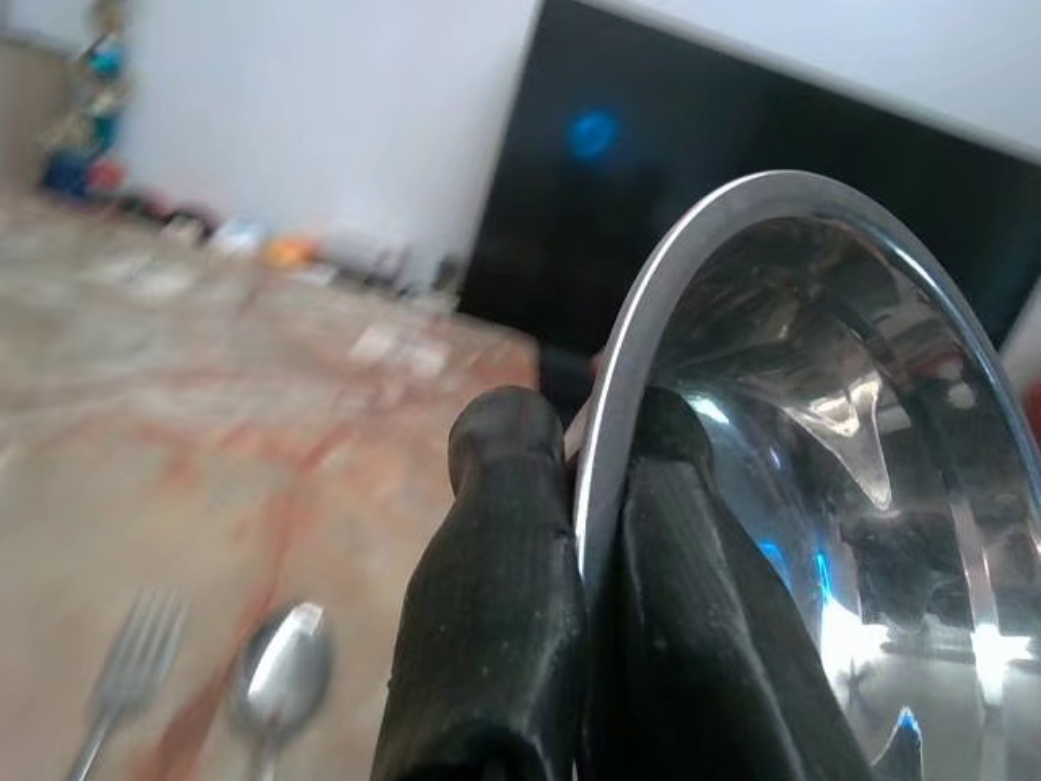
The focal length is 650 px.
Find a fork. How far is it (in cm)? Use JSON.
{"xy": [129, 654], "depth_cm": 26.9}
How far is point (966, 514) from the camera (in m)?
0.161
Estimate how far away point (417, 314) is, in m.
0.862
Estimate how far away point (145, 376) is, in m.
0.488
